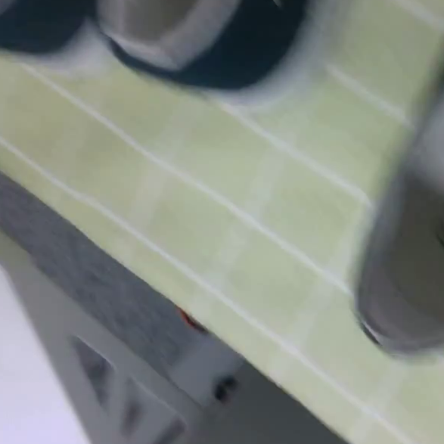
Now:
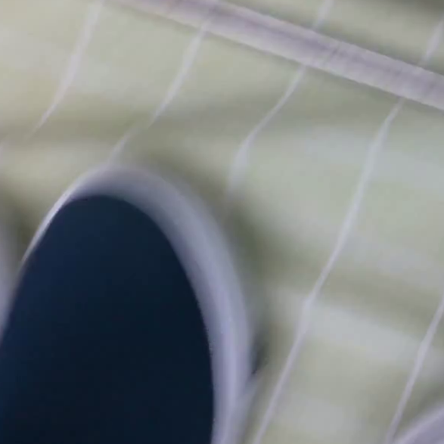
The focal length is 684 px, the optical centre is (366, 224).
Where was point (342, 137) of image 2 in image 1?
out of view
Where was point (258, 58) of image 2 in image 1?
out of view
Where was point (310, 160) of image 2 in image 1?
out of view
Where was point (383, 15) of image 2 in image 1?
out of view
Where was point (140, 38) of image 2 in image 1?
out of view
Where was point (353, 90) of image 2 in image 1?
out of view
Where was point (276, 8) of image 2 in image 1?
out of view
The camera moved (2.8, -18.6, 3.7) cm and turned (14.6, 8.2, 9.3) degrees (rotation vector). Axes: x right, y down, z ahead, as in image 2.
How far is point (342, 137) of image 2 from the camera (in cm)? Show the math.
In image 1: out of view, so can't triangulate
Estimated depth ~ 26.5 cm
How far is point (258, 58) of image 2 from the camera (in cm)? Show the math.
In image 1: out of view, so can't triangulate
Estimated depth ~ 29.1 cm
